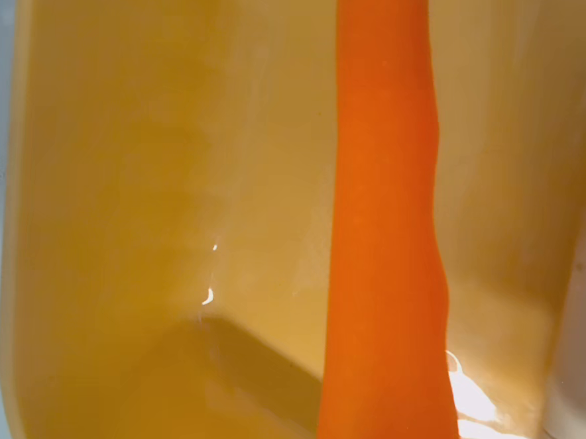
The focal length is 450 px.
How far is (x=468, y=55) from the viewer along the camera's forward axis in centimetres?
12.9

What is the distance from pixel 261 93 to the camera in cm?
16.3

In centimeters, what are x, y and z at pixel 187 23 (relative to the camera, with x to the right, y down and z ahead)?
(-3.3, -6.0, 15.7)

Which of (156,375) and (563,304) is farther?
(156,375)

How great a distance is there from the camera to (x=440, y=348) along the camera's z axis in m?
0.071

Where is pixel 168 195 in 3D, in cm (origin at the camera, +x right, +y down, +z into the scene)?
(-4.4, -0.8, 16.9)

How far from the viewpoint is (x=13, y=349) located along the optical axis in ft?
0.466

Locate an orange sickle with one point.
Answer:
[384,225]

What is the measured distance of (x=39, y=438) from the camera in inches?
5.82

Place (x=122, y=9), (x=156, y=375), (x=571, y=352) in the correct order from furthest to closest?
(x=156, y=375) → (x=122, y=9) → (x=571, y=352)

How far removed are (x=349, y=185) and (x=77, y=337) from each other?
0.397 feet

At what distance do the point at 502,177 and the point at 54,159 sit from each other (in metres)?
0.129

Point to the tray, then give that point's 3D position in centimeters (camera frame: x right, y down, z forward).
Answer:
[109,259], at (-6.1, 1.4, 15.9)

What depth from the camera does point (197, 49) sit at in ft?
0.530

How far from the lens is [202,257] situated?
0.594ft

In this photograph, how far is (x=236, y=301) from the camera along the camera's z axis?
7.00 inches

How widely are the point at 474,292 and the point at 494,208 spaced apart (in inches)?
1.01

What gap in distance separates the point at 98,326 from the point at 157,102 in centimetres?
7.5

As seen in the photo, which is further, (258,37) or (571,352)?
(258,37)
